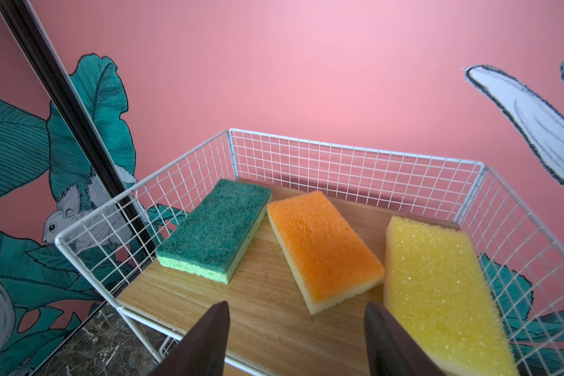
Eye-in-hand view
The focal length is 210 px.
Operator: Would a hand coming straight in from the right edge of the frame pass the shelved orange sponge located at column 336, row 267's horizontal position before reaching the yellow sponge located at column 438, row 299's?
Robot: No.
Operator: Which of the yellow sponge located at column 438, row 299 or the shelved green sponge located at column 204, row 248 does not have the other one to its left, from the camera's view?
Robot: The shelved green sponge.
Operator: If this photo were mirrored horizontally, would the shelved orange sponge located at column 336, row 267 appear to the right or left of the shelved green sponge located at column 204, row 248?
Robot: Left.
